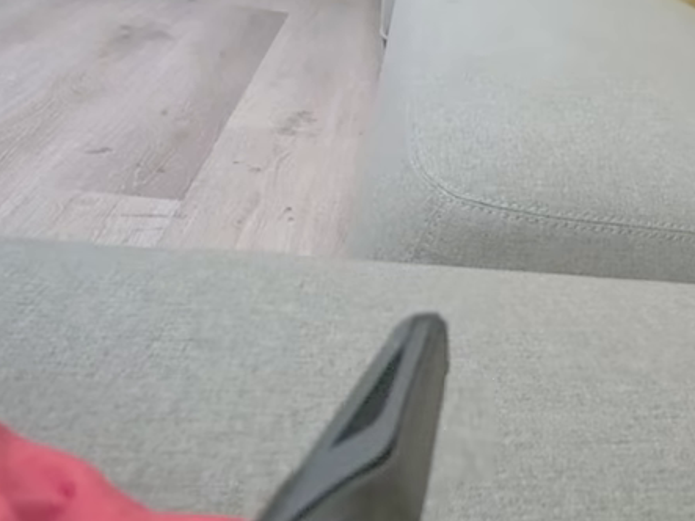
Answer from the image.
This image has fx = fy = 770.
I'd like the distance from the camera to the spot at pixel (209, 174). 128 cm
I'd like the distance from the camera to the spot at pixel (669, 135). 57 cm
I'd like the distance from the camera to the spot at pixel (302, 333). 29 cm
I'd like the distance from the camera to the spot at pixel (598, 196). 51 cm
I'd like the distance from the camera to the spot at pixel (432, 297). 32 cm
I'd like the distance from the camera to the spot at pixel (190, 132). 142 cm
